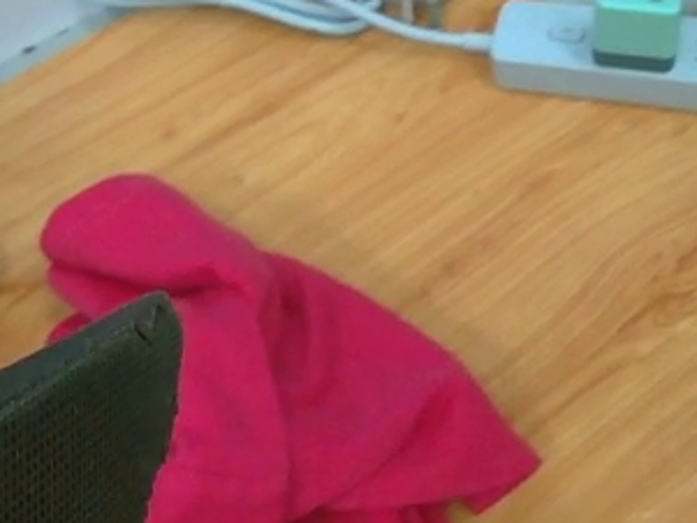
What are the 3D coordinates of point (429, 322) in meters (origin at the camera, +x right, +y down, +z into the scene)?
(0.039, 0.028, 0.466)

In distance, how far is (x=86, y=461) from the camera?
0.12 metres

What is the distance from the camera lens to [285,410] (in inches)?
14.96

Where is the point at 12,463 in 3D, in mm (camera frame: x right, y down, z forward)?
(-32, 20, 105)

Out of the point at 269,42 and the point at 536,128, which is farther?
the point at 269,42

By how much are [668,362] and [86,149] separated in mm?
325

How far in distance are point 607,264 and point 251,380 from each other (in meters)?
0.19

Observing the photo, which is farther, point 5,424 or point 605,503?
point 605,503

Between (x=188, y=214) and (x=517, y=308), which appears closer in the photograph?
(x=188, y=214)

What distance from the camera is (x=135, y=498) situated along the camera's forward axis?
13.9 centimetres

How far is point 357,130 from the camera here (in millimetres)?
530

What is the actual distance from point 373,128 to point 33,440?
0.43m

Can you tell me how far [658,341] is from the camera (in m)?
0.44

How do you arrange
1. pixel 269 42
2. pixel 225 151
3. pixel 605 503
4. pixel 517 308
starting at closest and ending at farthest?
pixel 605 503
pixel 517 308
pixel 225 151
pixel 269 42

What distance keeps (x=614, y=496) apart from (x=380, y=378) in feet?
0.36

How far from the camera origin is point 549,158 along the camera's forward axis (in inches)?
19.62

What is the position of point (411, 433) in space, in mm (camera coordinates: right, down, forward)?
(25, 65, 384)

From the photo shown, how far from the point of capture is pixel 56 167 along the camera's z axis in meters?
0.56

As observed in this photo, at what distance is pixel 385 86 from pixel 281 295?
0.17 metres

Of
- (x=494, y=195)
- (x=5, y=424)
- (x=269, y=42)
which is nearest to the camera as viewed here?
(x=5, y=424)

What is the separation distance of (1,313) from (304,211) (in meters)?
0.15

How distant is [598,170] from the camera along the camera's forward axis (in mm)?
490

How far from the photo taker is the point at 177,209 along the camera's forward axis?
0.43 metres
